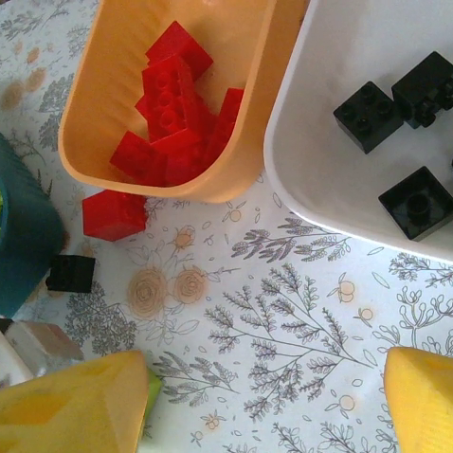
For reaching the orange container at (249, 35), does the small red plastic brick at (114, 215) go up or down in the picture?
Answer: up
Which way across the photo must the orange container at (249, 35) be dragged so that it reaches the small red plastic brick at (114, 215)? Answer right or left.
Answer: left
